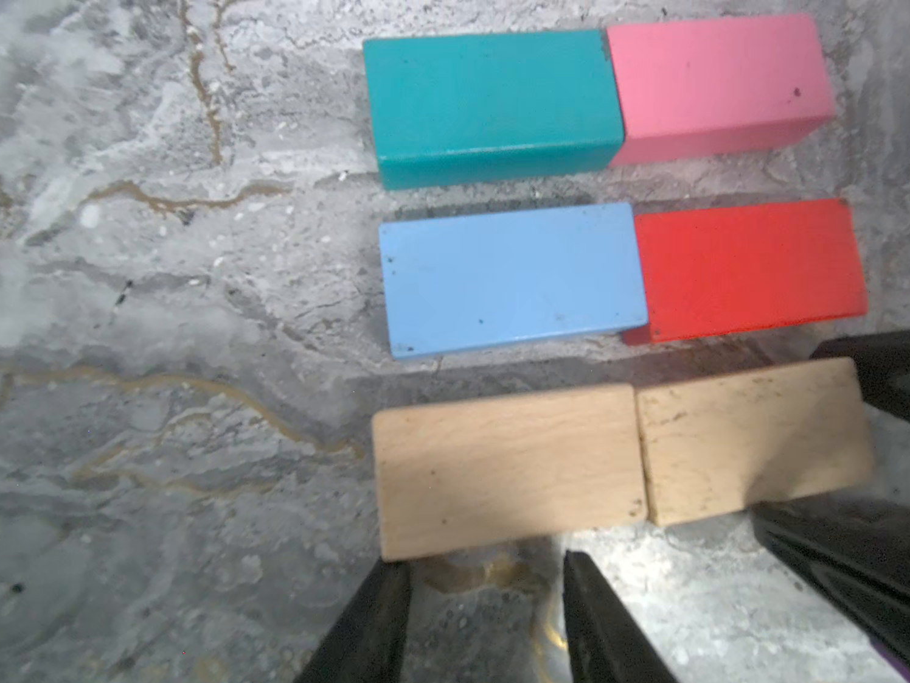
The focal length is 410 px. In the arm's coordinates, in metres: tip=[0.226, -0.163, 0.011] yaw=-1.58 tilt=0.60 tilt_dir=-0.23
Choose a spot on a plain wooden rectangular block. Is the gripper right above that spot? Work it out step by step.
Plain wooden rectangular block: at (491, 470)
Spot straight below the gripper: (486, 568)
Offset right in the image ≈ -0.001 m
Offset up in the image ≈ 0.025 m
Image right, in the arm's axes = (cos(yaw), sin(yaw)) = (cos(-1.58), sin(-1.58)) = (-0.009, -1.000)
Image up, in the arm's axes = (-sin(yaw), cos(yaw)) = (1.000, -0.009)
Move = offset right × image right + offset up × image up = -0.001 × (-0.009, -1.000) + 0.025 × (1.000, -0.009) = (0.025, 0.001) m
Target = tip + move = (0.226, -0.163) + (0.025, 0.001) = (0.251, -0.162) m
Distance to move = √(0.025² + 0.001²) = 0.025 m
Lined up (within 0.02 m)? 0.025 ≥ 0.02, so no
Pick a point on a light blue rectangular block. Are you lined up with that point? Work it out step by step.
Light blue rectangular block: at (491, 280)
Spot straight below the gripper: (486, 568)
Offset right in the image ≈ -0.001 m
Offset up in the image ≈ 0.063 m
Image right, in the arm's axes = (cos(yaw), sin(yaw)) = (cos(-1.58), sin(-1.58)) = (-0.009, -1.000)
Image up, in the arm's axes = (-sin(yaw), cos(yaw)) = (1.000, -0.009)
Move = offset right × image right + offset up × image up = -0.001 × (-0.009, -1.000) + 0.063 × (1.000, -0.009) = (0.063, 0.000) m
Target = tip + move = (0.226, -0.163) + (0.063, 0.000) = (0.289, -0.163) m
Distance to move = √(0.063² + 0.000²) = 0.063 m
Lined up (within 0.02 m)? 0.063 ≥ 0.02, so no
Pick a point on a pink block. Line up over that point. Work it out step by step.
Pink block: at (722, 84)
Spot straight below the gripper: (486, 568)
Offset right in the image ≈ 0.059 m
Offset up in the image ≈ 0.113 m
Image right, in the arm's axes = (cos(yaw), sin(yaw)) = (cos(-1.58), sin(-1.58)) = (-0.009, -1.000)
Image up, in the arm's axes = (-sin(yaw), cos(yaw)) = (1.000, -0.009)
Move = offset right × image right + offset up × image up = 0.059 × (-0.009, -1.000) + 0.113 × (1.000, -0.009) = (0.112, -0.060) m
Target = tip + move = (0.226, -0.163) + (0.112, -0.060) = (0.338, -0.223) m
Distance to move = √(0.112² + (-0.060)²) = 0.127 m
Already lined up (within 0.02 m)? 0.127 ≥ 0.02, so no
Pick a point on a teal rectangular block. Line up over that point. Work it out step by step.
Teal rectangular block: at (503, 105)
Spot straight below the gripper: (486, 568)
Offset right in the image ≈ 0.002 m
Offset up in the image ≈ 0.103 m
Image right, in the arm's axes = (cos(yaw), sin(yaw)) = (cos(-1.58), sin(-1.58)) = (-0.009, -1.000)
Image up, in the arm's axes = (-sin(yaw), cos(yaw)) = (1.000, -0.009)
Move = offset right × image right + offset up × image up = 0.002 × (-0.009, -1.000) + 0.103 × (1.000, -0.009) = (0.103, -0.003) m
Target = tip + move = (0.226, -0.163) + (0.103, -0.003) = (0.329, -0.166) m
Distance to move = √(0.103² + (-0.003)²) = 0.103 m
Already lined up (within 0.02 m)? 0.103 ≥ 0.02, so no
